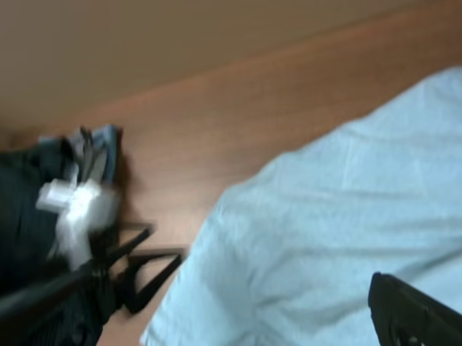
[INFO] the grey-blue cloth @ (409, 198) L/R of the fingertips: right
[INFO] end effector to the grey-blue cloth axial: 0.265 m
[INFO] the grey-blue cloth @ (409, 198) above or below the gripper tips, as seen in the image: above
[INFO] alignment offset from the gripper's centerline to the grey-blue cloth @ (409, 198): 0.207 m right, 0.118 m down
